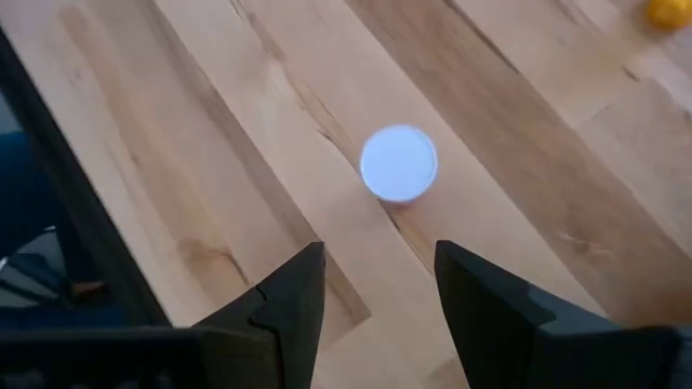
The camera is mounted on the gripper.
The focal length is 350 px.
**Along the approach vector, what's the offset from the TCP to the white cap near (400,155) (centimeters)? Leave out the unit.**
2.0

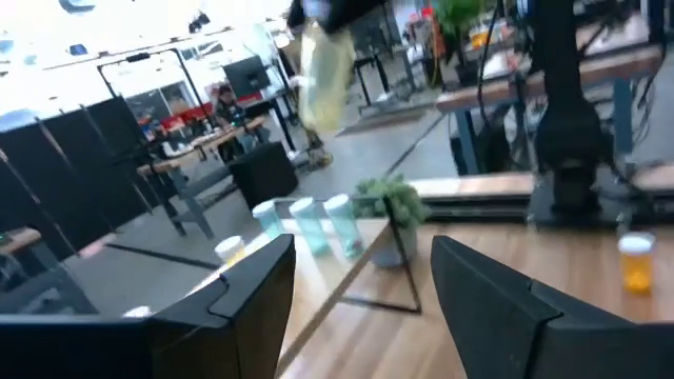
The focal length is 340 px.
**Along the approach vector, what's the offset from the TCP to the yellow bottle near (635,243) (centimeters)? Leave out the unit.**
21.8

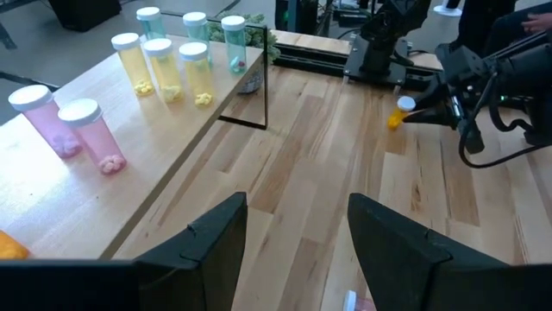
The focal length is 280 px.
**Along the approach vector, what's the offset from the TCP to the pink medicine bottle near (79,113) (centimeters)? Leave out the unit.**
10.0

